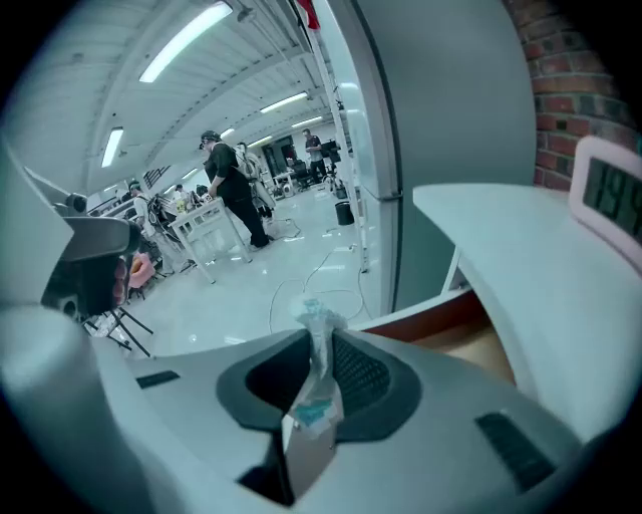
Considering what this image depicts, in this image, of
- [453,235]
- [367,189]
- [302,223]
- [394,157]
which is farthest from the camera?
[302,223]

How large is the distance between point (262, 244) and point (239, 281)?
648 mm

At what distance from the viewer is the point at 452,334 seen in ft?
0.66

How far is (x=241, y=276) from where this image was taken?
1.54 meters

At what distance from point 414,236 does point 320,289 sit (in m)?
0.83

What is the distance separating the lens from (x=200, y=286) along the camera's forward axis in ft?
5.34

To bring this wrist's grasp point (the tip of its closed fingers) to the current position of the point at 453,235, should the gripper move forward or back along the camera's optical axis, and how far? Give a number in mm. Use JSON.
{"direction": "back", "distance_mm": 28}

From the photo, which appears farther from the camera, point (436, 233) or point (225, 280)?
point (225, 280)

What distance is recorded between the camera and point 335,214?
222.4 centimetres

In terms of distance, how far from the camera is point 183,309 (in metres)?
1.33

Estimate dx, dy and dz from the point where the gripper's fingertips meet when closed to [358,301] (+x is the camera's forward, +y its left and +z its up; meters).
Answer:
(0.810, -0.249, -0.229)

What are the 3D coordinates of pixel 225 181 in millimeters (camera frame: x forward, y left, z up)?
(1346, 990, 791)

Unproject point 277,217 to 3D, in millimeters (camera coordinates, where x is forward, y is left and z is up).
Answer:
(2908, 846, 783)

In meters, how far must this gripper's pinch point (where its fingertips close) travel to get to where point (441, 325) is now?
0.25

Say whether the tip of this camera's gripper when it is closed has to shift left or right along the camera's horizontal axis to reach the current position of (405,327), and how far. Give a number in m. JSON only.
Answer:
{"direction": "right", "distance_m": 0.151}

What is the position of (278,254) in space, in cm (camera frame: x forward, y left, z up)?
(169.4, 47.3, 2.6)

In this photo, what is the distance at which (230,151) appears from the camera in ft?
4.12

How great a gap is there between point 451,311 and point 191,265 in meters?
3.27

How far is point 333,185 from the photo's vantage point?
3230mm

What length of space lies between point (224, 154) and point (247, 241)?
1318 millimetres

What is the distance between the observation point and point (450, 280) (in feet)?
0.57

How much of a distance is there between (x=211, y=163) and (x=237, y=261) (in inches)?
47.92

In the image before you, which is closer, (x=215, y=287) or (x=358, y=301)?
(x=358, y=301)

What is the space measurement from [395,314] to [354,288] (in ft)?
2.66

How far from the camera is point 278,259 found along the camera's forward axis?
1605mm

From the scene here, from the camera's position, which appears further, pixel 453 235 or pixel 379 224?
pixel 379 224

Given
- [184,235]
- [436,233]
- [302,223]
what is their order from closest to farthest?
1. [436,233]
2. [184,235]
3. [302,223]
